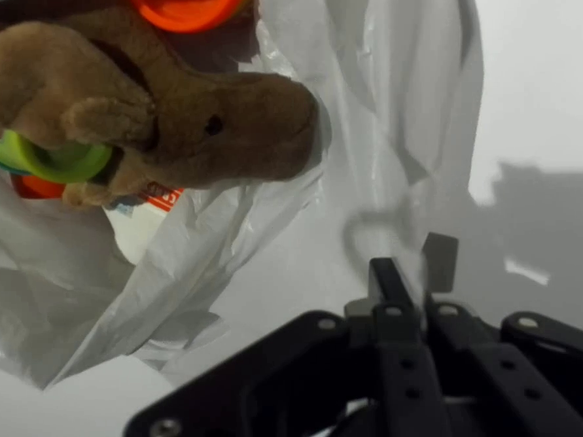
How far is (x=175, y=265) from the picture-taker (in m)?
0.215

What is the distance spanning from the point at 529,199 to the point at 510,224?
0.014 metres

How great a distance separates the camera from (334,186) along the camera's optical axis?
214 millimetres

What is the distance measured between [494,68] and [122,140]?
15.1cm

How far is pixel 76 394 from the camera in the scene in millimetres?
359

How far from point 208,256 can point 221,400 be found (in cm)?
13.5

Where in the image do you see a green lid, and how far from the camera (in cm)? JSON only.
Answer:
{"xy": [65, 163], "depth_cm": 19.4}

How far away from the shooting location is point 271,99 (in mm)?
180

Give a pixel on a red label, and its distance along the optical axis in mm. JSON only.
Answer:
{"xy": [164, 198], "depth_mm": 234}

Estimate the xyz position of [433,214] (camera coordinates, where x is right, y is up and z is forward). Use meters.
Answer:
(0.068, 0.002, 0.228)

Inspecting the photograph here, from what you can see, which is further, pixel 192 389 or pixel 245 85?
pixel 245 85

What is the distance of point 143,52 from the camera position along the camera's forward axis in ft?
0.585

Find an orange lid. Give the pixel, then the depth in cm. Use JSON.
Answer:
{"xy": [188, 11], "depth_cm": 17.9}

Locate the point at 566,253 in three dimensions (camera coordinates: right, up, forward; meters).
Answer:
(0.125, -0.016, 0.214)

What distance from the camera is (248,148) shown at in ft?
0.609

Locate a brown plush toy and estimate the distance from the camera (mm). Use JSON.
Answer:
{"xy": [252, 127], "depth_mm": 181}

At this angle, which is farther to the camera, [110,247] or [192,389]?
[110,247]

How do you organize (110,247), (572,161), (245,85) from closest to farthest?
(245,85) → (572,161) → (110,247)

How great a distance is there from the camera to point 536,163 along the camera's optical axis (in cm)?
20.7

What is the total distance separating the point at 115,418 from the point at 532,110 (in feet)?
1.105

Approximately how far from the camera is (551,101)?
19.8 centimetres
